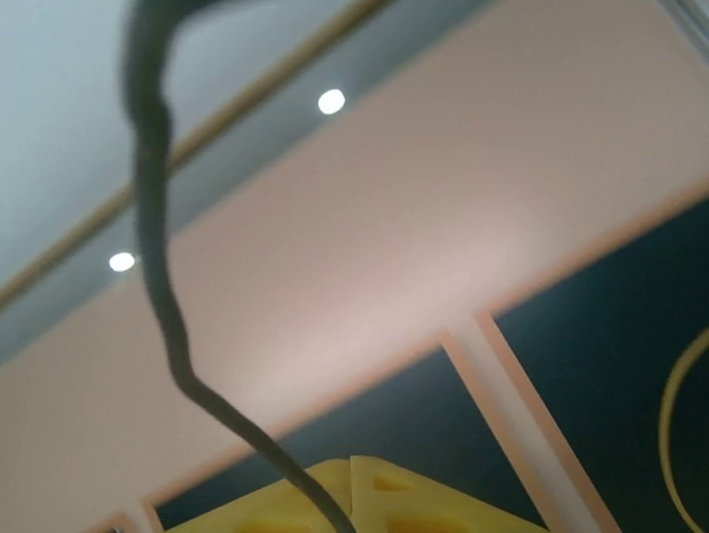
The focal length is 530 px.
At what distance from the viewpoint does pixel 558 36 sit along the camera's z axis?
406mm

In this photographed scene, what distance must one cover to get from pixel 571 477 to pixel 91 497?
1.426 ft

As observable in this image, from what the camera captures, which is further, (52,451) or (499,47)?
(52,451)

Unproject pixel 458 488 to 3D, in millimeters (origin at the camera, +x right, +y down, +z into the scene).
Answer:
(78, 168, 393)

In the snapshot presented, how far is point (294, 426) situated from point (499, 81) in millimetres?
321

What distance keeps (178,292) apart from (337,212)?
169 mm

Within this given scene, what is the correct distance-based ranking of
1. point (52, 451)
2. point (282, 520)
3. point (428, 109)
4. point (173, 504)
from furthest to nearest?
point (52, 451), point (173, 504), point (428, 109), point (282, 520)

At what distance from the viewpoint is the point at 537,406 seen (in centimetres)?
38.3

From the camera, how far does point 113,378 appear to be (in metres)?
0.498

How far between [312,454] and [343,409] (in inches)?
1.86

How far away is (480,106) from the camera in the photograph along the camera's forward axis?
41.8 centimetres

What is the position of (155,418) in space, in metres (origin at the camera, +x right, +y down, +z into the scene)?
(-0.185, 0.141, 0.479)

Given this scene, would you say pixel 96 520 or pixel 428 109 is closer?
pixel 428 109

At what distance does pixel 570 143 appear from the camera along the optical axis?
39.5 cm

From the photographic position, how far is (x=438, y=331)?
410 millimetres

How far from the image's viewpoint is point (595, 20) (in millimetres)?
399

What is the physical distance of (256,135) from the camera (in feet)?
6.137
